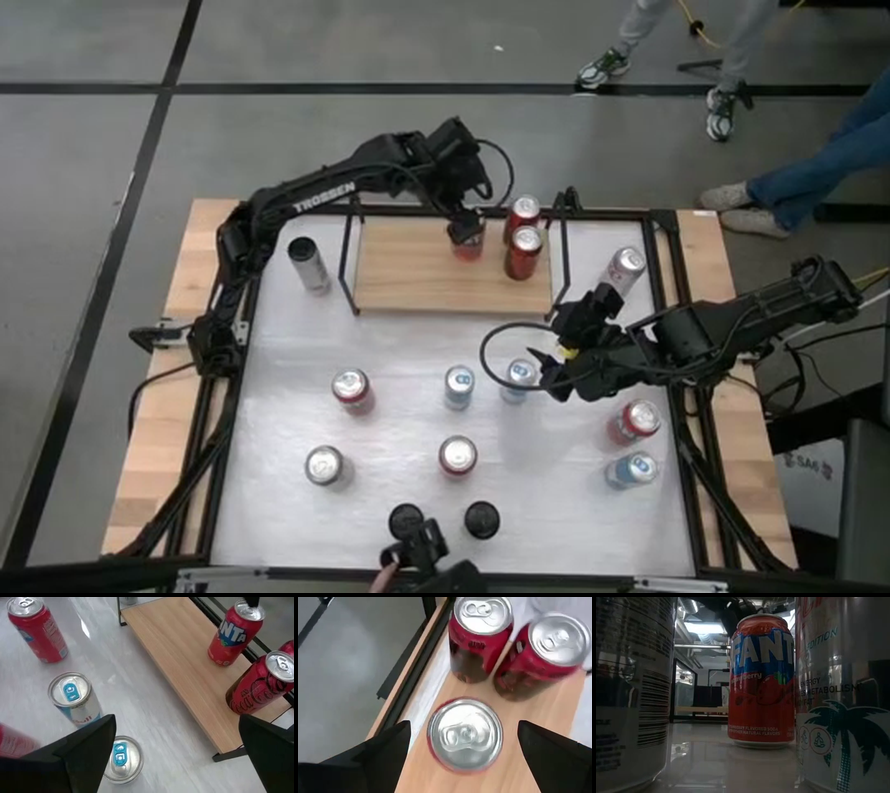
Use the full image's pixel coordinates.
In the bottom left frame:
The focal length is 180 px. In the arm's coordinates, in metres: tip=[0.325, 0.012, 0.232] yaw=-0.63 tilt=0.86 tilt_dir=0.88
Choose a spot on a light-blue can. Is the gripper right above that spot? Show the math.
Light-blue can: pixel (121, 757)
Spot straight below the gripper: (158, 767)
Error right in the picture ≈ -0.051 m
Error up in the picture ≈ -0.004 m
Picture right, in the arm's axes = (cos(yaw), sin(yaw)) = (cos(-0.63), sin(-0.63)) = (0.808, -0.589)
Picture up, in the arm's axes = (-sin(yaw), cos(yaw)) = (0.589, 0.808)
Move = error right × picture right + error up × picture up = -0.051 × (0.808, -0.589) + (-0.004) × (0.589, 0.808) = (-0.044, 0.027) m
New position = tip + move = (0.325, 0.012) + (-0.044, 0.027) = (0.281, 0.039) m
Distance to move = √((-0.044)² + 0.027²) = 0.052 m
Lined up (within 0.02 m)? 0.052 ≥ 0.02, so no
